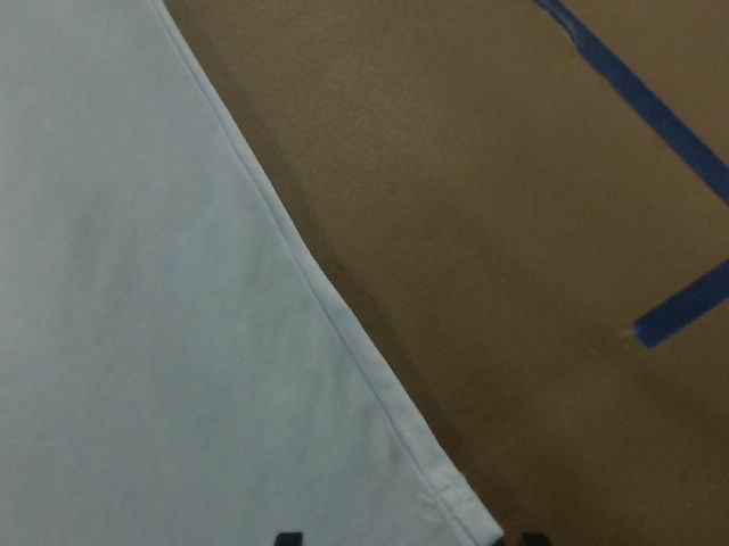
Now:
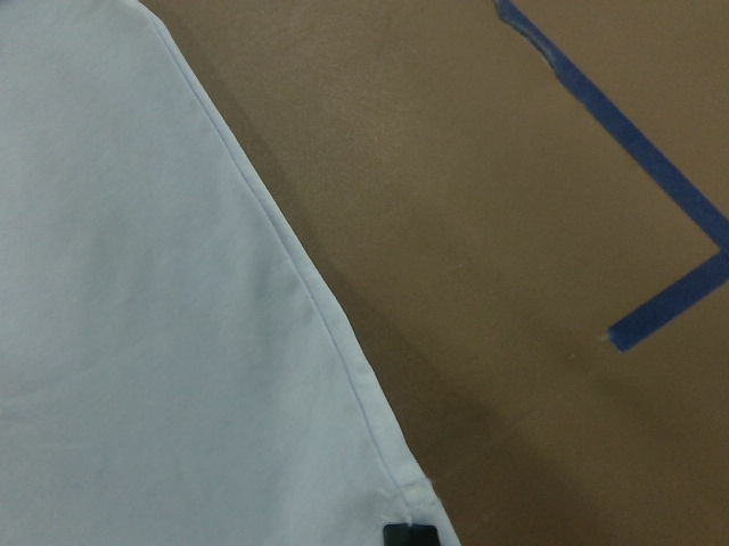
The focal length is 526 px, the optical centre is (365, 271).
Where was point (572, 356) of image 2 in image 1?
[594, 353]
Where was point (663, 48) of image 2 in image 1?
[694, 22]
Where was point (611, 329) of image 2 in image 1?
[636, 323]
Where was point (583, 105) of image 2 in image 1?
[607, 81]
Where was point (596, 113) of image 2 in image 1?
[621, 90]
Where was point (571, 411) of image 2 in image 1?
[592, 413]
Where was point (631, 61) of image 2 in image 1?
[659, 36]
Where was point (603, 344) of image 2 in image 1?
[627, 339]
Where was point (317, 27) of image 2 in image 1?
[320, 0]
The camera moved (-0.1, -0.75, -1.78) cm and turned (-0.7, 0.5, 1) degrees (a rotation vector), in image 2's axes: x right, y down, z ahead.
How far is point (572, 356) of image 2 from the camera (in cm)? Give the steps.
In image 1: (594, 353)
Lens distortion: small
Corrected for the turn = (594, 353) rotated by (0.7, -0.5, -1) degrees = (589, 342)
Shift in x = 589 − 572 = 17 px
Pixels from centre = 589 − 365 = 224 px
Depth = (focal length × move right − pixels from centre × move ahead) ÷ shift = (526 × (-0.1) − 224 × (-1.78)) ÷ 17 = (-52.6 − (-398.72)) ÷ 17 = 346.12 ÷ 17 = 20.4 cm
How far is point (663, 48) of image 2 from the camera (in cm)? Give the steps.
In image 1: (694, 22)
Lens distortion: small
Corrected for the turn = (694, 22) rotated by (0.7, -0.5, -1) degrees = (685, 10)
Shift in y = 10 − 48 = -38 px
Pixels from centre = 10 − 271 = -261 px
Depth = (focal length × move down − pixels from centre × move ahead) ÷ shift = (526 × (-0.75) − (-261) × (-1.78)) ÷ (-38) = (-394.5 − 464.58) ÷ (-38) = -859.08 ÷ (-38) = 22.6 cm
